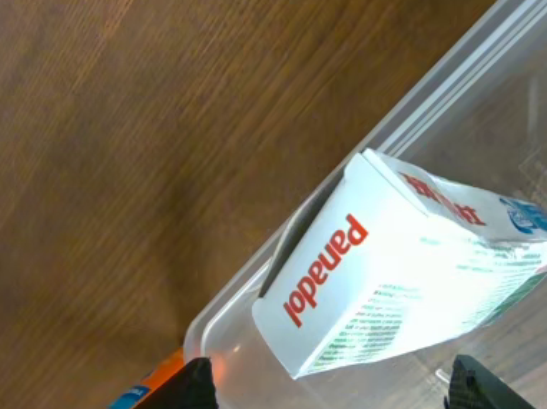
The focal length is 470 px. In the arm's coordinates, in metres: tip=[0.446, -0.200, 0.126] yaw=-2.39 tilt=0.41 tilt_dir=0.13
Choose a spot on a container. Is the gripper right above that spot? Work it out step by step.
Container: pixel (546, 117)
Where the gripper would land: (351, 351)
Gap right in the picture ≈ 0.046 m
Gap up in the picture ≈ 0.053 m
Picture right, in the arm's axes = (cos(yaw), sin(yaw)) = (cos(-2.39), sin(-2.39)) = (-0.731, -0.683)
Picture up, in the arm's axes = (-sin(yaw), cos(yaw)) = (0.683, -0.731)
Move = gap right · picture right + gap up · picture up = 0.046 · (-0.731, -0.683) + 0.053 · (0.683, -0.731) = (0.003, -0.070) m
Goal = tip + move = (0.446, -0.200) + (0.003, -0.070) = (0.449, -0.270) m
Distance to move = √(0.003² + (-0.070)²) = 0.070 m
Lined up (within 0.02 m)? 0.070 ≥ 0.02, so no
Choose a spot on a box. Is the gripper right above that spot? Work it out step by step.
Box: pixel (413, 252)
Where the gripper would land: (351, 351)
Gap right in the picture ≈ 0.013 m
Gap up in the picture ≈ 0.026 m
Picture right, in the arm's axes = (cos(yaw), sin(yaw)) = (cos(-2.39), sin(-2.39)) = (-0.731, -0.683)
Picture up, in the arm's axes = (-sin(yaw), cos(yaw)) = (0.683, -0.731)
Move = gap right · picture right + gap up · picture up = 0.013 · (-0.731, -0.683) + 0.026 · (0.683, -0.731) = (0.008, -0.028) m
Goal = tip + move = (0.446, -0.200) + (0.008, -0.028) = (0.454, -0.228) m
Distance to move = √(0.008² + (-0.028)²) = 0.029 m
Lined up (within 0.02 m)? 0.029 ≥ 0.02, so no
